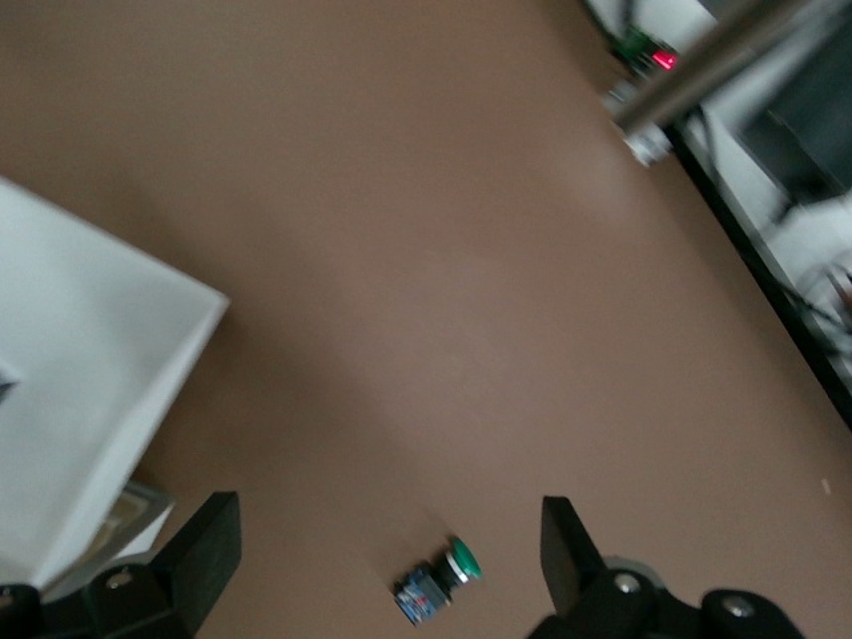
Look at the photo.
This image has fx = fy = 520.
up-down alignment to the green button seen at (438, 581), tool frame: down: 8.4 inches
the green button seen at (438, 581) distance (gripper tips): 14.1 inches
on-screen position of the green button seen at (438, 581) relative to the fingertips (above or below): below
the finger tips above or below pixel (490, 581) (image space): above
